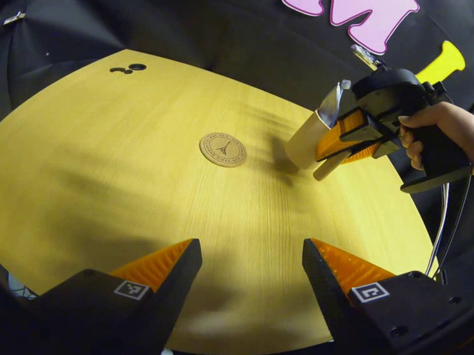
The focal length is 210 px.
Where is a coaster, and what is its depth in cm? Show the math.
Position in the image: (224, 148)
Edges: (201, 138), (245, 160)
Size in pixels = sqrt((245 - 201)**2 + (160 - 138)**2) = 49 px
Actual size ~ 9.5 cm
Depth = focal length * actual size / size in pixels = 210 * 9.5 / 49 = 40.7 cm
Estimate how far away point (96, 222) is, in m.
0.181
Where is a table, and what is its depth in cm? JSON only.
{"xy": [100, 173], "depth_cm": 23.1}
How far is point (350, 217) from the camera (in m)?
0.385
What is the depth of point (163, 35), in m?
0.487
